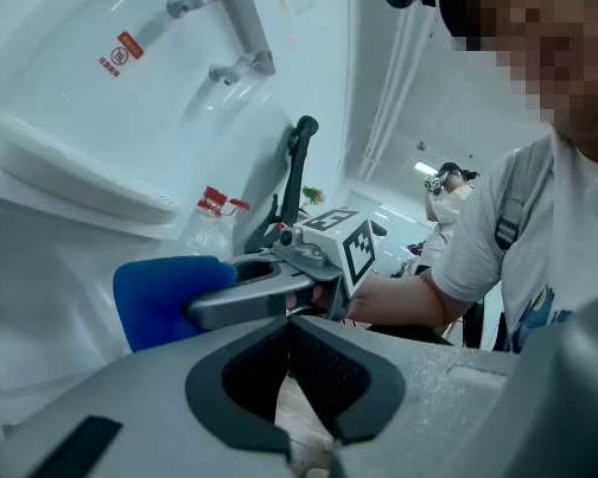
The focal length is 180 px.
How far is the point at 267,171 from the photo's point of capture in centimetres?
97.4

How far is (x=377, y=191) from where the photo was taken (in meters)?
4.279

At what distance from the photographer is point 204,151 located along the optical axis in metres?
0.238

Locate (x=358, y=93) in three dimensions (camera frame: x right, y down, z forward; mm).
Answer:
(823, -1925, 1888)

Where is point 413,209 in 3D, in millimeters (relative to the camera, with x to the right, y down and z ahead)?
(2891, -706, 4066)

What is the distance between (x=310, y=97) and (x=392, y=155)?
296.8 cm

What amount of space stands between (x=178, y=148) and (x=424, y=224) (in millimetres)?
5041

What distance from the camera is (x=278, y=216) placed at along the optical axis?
0.937 m

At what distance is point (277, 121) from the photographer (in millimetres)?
826

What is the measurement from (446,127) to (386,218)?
2.516 meters

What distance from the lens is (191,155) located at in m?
0.225

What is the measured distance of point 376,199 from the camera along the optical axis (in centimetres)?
429.4

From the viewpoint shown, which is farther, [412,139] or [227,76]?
[412,139]

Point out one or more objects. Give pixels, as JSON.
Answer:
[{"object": "cloth", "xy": [157, 295]}]

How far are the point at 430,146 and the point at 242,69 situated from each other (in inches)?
146.02

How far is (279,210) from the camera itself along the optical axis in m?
1.091

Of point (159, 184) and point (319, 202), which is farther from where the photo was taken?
point (319, 202)

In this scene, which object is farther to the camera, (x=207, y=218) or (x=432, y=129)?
(x=432, y=129)
